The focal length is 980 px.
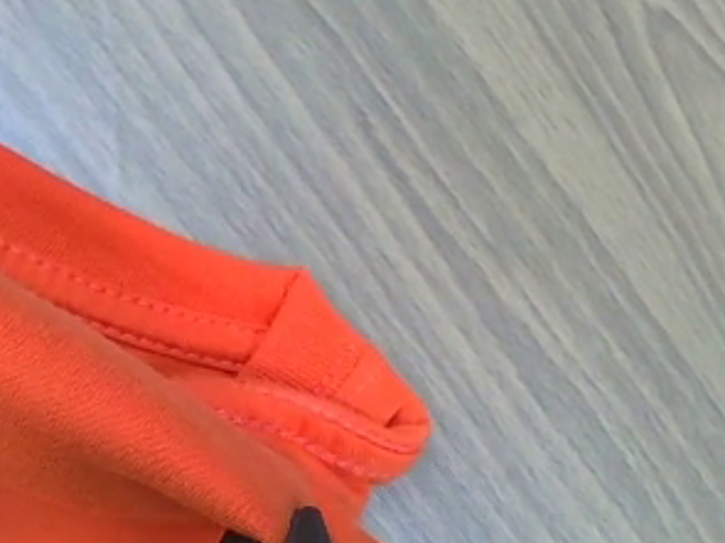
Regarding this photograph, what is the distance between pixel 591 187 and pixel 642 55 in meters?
0.035

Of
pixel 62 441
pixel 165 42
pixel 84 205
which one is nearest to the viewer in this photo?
pixel 62 441

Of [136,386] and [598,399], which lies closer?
[136,386]

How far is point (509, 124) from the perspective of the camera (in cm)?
23.6

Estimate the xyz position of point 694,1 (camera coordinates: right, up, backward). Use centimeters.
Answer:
(8.0, 6.5, -24.9)

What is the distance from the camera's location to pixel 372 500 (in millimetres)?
216

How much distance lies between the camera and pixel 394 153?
23.0cm

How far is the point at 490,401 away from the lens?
0.225 m

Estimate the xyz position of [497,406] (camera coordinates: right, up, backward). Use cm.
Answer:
(3.1, -3.2, -22.5)

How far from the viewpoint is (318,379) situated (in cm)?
20.4

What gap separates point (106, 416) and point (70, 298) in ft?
0.170

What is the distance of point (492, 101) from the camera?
0.236 m

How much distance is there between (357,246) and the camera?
8.86 inches

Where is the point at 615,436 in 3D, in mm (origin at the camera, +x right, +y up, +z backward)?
(60, -39, -229)

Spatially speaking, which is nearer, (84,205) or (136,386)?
(136,386)

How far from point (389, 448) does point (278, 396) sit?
1.04 inches

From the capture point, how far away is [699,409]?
234 mm

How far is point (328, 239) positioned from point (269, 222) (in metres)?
0.014

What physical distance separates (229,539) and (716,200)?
0.164 m

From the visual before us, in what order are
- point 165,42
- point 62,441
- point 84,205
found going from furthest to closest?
point 165,42
point 84,205
point 62,441

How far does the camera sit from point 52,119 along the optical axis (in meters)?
0.217

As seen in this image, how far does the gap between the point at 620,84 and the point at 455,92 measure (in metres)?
0.041

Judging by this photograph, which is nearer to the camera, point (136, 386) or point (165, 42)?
point (136, 386)
